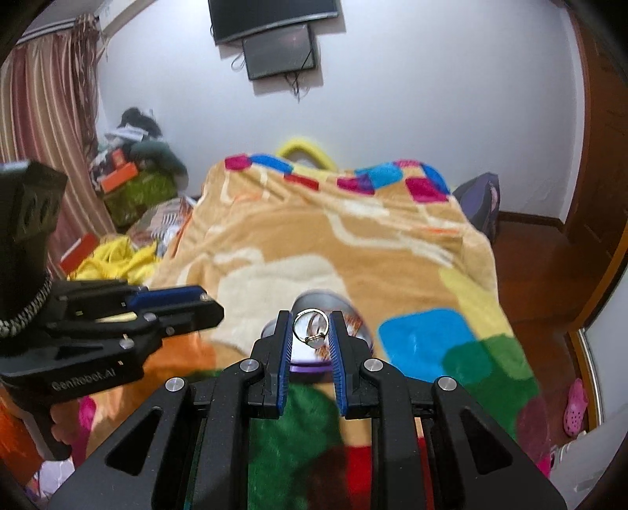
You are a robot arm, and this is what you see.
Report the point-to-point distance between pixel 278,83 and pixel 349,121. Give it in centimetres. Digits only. 46.7
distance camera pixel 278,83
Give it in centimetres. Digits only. 112.0
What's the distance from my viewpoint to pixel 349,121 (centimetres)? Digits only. 119.4
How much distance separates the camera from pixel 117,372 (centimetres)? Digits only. 7.0
